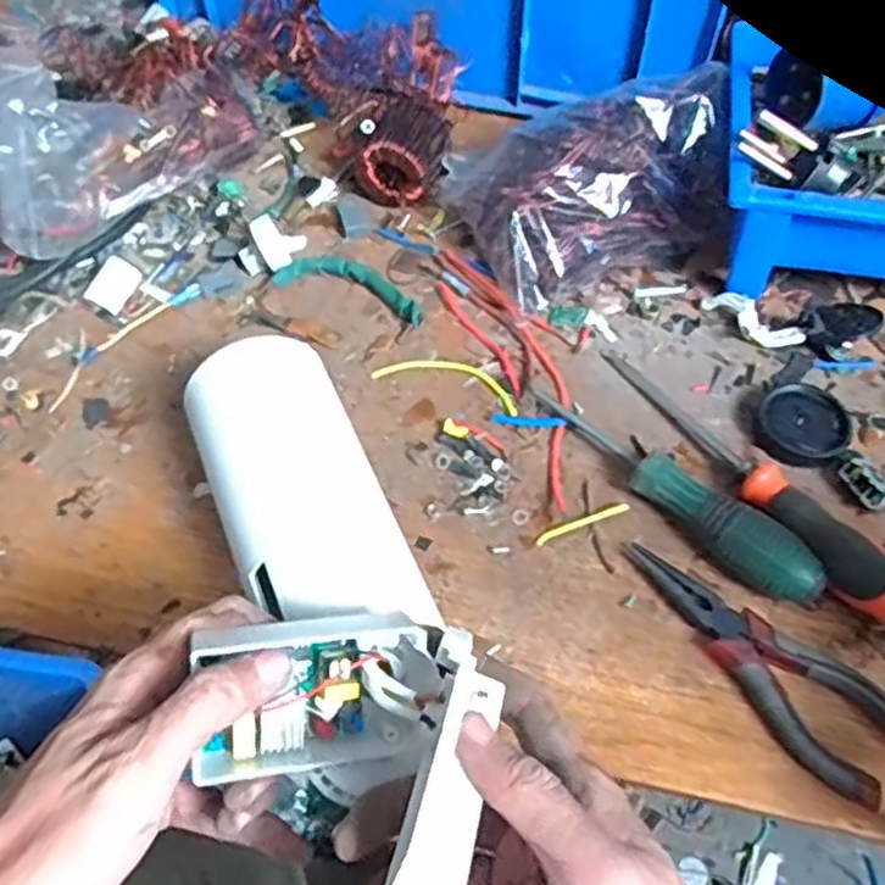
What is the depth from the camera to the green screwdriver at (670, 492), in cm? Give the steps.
Edges: (532, 393), (824, 589)
True size across the line of sight ≈ 19.4 cm
Size in the image = √((824 − 532)² + (589 − 393)²) = 352 px
Focal length ≈ 820 px
Depth = focal length × true size / size in the image = 820 × 19.4 / 352 = 45.2 cm
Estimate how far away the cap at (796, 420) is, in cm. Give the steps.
Edges: (751, 426), (852, 426)
True size across the line of sight ≈ 6.0 cm
Size in the image = 852 − 751 = 101 px
Depth = focal length × true size / size in the image = 820 × 6.0 / 101 = 48.7 cm
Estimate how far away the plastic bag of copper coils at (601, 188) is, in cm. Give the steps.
Edges: (437, 199), (726, 101)
True size across the line of sight ≈ 20.9 cm
Size in the image = √((726 − 437)² + (199 − 101)²) = 305 px
Depth = focal length × true size / size in the image = 820 × 20.9 / 305 = 56.2 cm
